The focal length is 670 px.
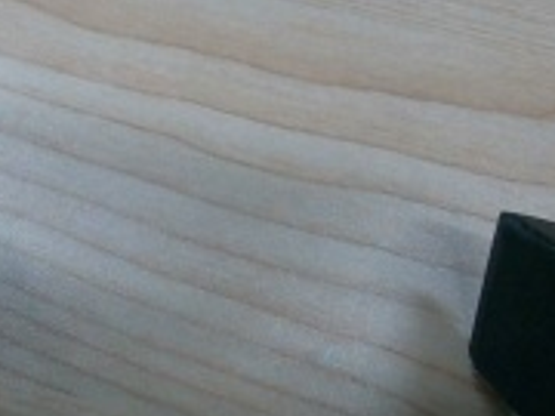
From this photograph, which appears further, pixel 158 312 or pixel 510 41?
pixel 510 41

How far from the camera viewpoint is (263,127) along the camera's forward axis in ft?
0.399

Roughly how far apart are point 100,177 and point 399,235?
0.050 metres

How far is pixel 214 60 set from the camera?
5.01 inches

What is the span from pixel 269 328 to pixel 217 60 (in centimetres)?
5.3

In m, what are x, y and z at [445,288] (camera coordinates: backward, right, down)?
(-0.113, 0.026, 0.013)

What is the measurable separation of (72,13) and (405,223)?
74 mm

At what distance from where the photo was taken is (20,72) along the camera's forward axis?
11.9cm

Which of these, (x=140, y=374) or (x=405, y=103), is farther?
(x=405, y=103)

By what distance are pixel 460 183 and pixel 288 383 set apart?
4.7 cm

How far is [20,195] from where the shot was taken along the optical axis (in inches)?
4.20

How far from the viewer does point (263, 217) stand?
0.113 metres

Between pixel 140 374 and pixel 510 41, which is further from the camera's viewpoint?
pixel 510 41

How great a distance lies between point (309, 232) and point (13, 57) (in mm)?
64

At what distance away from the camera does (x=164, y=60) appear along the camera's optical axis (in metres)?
0.125

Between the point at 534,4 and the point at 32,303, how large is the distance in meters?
0.114

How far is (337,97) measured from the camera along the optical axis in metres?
0.128

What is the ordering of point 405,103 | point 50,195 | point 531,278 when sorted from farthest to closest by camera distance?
1. point 405,103
2. point 50,195
3. point 531,278

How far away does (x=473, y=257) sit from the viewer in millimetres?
116

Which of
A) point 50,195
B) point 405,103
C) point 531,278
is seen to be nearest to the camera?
point 531,278

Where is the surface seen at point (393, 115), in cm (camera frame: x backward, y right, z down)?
(-12.8, 2.0, -1.7)

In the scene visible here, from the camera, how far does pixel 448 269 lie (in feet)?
0.375

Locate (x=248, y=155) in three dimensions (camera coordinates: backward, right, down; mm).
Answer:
(-118, -6, -9)
